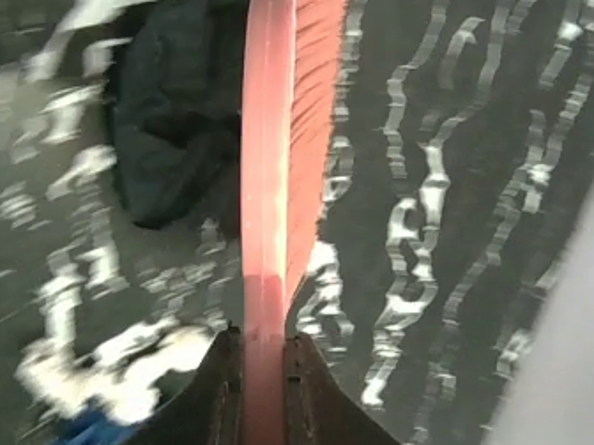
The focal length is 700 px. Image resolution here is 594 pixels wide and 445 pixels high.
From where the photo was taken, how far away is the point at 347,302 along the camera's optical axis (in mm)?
313

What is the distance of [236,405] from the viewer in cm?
9.8

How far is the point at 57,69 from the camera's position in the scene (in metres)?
0.191

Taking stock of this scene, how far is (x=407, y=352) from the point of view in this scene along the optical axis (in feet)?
1.187

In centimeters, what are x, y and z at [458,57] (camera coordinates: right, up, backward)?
(6.1, 6.2, -26.8)

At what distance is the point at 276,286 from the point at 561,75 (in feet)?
0.701

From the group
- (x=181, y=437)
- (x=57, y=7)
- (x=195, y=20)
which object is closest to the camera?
(x=181, y=437)

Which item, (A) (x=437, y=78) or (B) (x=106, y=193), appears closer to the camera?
(B) (x=106, y=193)

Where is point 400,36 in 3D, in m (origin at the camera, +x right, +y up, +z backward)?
(0.036, 0.065, -0.248)

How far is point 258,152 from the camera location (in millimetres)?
142

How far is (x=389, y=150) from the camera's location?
0.275m

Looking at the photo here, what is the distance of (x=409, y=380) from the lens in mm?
377

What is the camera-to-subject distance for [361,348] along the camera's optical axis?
339 millimetres

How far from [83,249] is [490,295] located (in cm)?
23.0

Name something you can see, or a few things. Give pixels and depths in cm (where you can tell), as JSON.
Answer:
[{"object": "pink brush", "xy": [290, 110]}, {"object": "black scrap", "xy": [170, 126], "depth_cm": 21.9}]

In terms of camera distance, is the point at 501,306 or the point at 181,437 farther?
the point at 501,306

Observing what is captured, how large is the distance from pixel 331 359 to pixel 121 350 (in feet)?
0.366

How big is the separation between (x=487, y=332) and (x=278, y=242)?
0.278 metres
